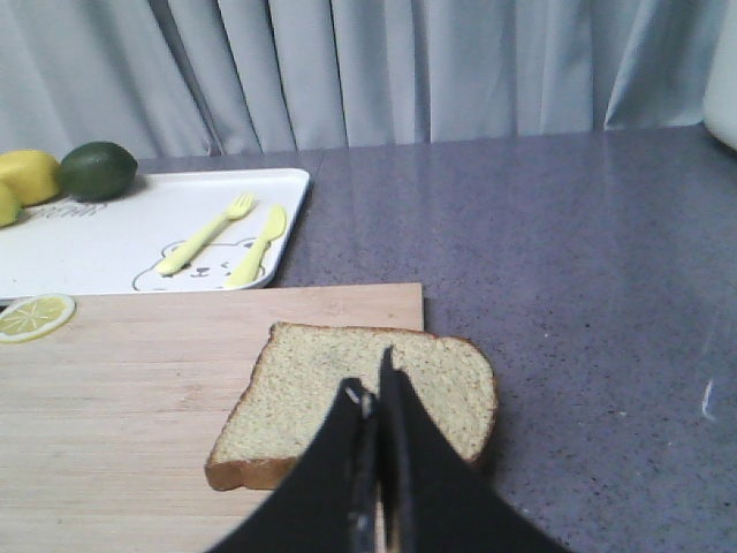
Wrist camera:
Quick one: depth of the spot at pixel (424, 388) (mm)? Approximately 313 mm
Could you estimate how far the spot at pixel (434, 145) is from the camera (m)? Approximately 0.748 m
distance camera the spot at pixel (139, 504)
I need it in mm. Approximately 286 mm
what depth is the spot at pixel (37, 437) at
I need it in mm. Approximately 330 mm
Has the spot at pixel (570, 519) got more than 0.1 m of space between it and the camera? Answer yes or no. Yes
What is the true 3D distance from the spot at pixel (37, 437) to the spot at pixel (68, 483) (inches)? Approximately 1.8 in
